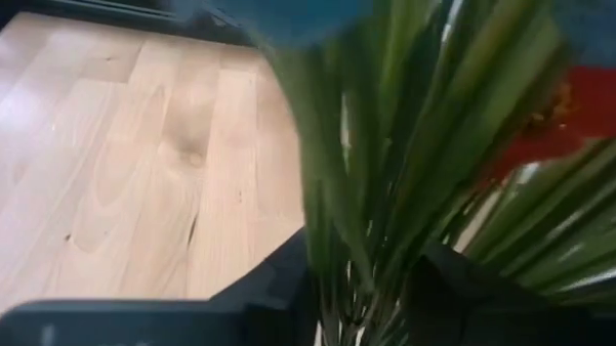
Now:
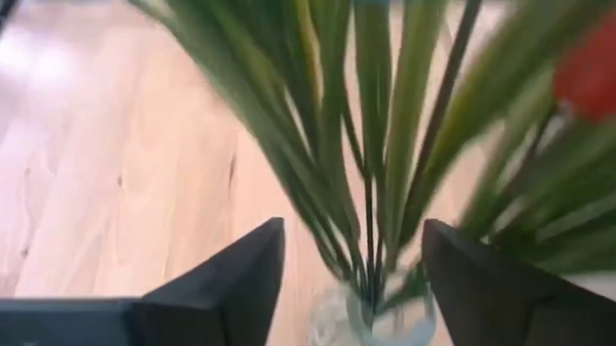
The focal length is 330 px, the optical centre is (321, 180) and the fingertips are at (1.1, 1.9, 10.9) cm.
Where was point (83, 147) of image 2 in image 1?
[32, 199]
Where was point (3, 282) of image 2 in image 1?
out of view
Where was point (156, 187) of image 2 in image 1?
[108, 247]
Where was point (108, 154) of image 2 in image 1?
[59, 208]
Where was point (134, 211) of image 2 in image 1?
[80, 272]
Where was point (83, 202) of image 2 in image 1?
[21, 259]
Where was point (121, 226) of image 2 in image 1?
[62, 289]
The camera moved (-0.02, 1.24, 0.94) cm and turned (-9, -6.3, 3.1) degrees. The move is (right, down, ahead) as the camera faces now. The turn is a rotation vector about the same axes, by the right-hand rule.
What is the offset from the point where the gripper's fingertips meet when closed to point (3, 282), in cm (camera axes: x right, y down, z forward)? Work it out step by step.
Match in image 1: out of view, so can't triangulate
Depth by eye ≈ 21.5 cm
Right of the camera ≈ -21.0 cm
Down from the camera ≈ 6.7 cm
From the fingertips = (right, down, depth) - fingertips = (-21.0, 6.7, 21.5) - (1.1, 1.9, 10.9) = (-22.1, 4.8, 10.6) cm
Between the fingers? no
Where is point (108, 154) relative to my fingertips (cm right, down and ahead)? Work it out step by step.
Match in image 1: (59, 208)
Lens distortion: small, but the parallax is too slight for a reliable depth
Depth by eye ≈ 27.0 cm
Right of the camera ≈ -17.7 cm
Down from the camera ≈ -2.2 cm
From the fingertips = (right, down, depth) - fingertips = (-17.7, -2.2, 27.0) - (1.1, 1.9, 10.9) = (-18.8, -4.1, 16.1) cm
Between the fingers? no
